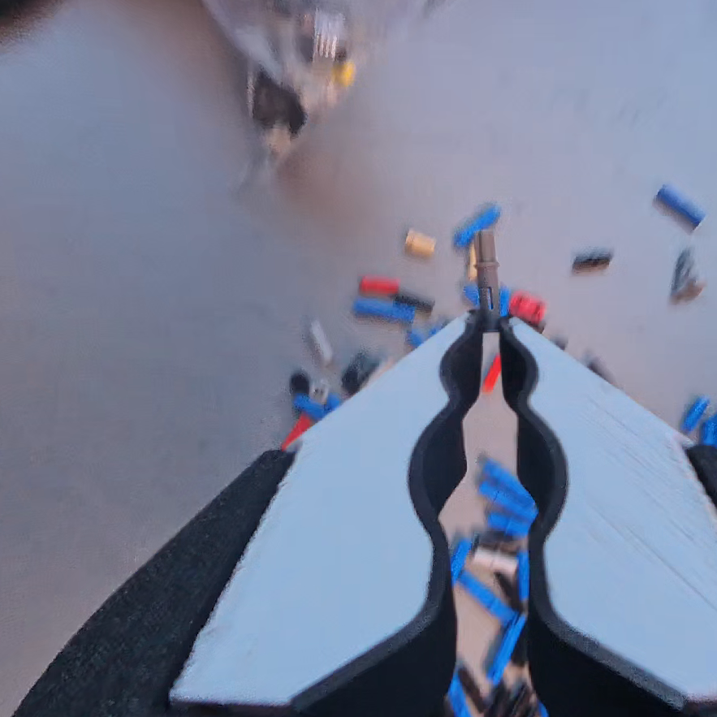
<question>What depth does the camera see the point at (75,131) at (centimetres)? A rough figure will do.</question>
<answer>Around 30 centimetres.</answer>
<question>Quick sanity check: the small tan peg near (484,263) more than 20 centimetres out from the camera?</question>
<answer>No.</answer>
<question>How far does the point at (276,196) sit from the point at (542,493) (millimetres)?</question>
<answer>Around 218 millimetres.</answer>
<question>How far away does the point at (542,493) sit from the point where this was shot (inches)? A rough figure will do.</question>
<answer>Around 4 inches.</answer>
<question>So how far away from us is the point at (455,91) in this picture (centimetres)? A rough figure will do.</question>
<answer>Around 31 centimetres.</answer>
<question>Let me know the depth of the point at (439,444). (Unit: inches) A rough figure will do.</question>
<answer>Around 4 inches.</answer>
